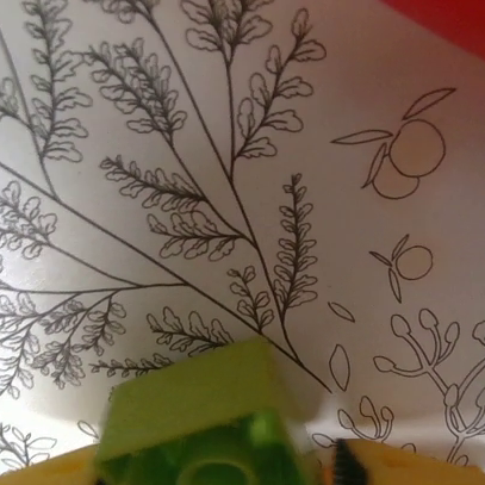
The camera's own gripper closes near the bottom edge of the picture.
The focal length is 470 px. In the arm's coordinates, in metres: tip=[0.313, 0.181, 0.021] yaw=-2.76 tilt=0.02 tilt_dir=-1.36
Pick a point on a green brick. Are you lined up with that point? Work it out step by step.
Green brick: at (204, 455)
Going straight down, the gripper lands at: (231, 462)
Gap right in the image ≈ -0.004 m
Gap up in the image ≈ 0.014 m
Image right, in the arm's axes = (cos(yaw), sin(yaw)) = (cos(-2.76), sin(-2.76)) = (-0.928, -0.372)
Image up, in the arm's axes = (-sin(yaw), cos(yaw)) = (0.372, -0.928)
Move = gap right × image right + gap up × image up = -0.004 × (-0.928, -0.372) + 0.014 × (0.372, -0.928) = (0.009, -0.012) m
New position = tip + move = (0.313, 0.181) + (0.009, -0.012) = (0.322, 0.169) m
Length of the move = √(0.009² + (-0.012)²) = 0.015 m
Lined up (within 0.02 m)? 0.015 < 0.02, so yes
